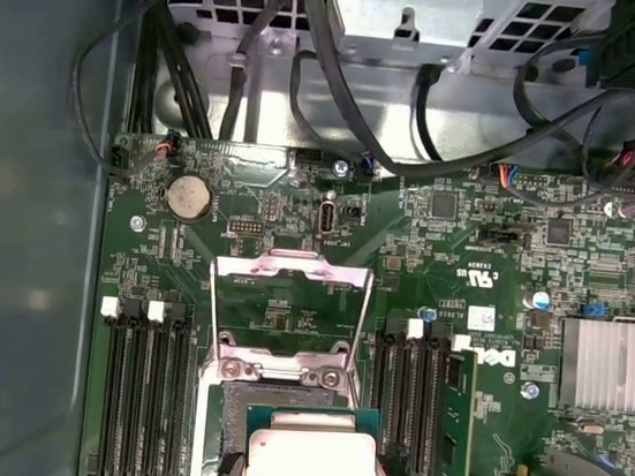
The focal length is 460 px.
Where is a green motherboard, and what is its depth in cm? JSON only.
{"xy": [491, 271], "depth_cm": 22.3}
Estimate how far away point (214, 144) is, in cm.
22.3
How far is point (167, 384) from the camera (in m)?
0.21
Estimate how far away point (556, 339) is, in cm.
22.2
